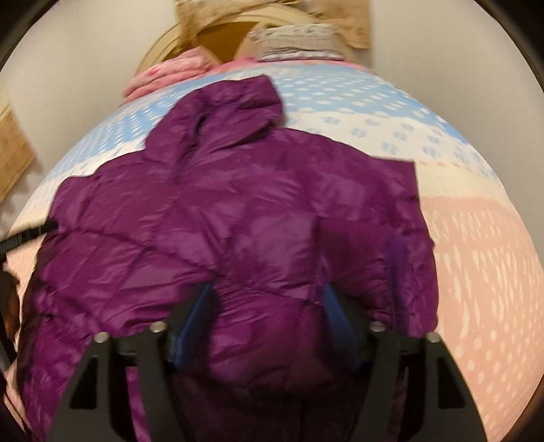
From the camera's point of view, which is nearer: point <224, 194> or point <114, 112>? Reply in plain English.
I'd say point <224, 194>.
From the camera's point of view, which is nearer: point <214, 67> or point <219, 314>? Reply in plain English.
I'd say point <219, 314>.
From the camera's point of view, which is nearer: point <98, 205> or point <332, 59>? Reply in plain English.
I'd say point <98, 205>.
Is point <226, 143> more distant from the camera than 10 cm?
yes
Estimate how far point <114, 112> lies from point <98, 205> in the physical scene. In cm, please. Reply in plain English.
120.4 cm or so.
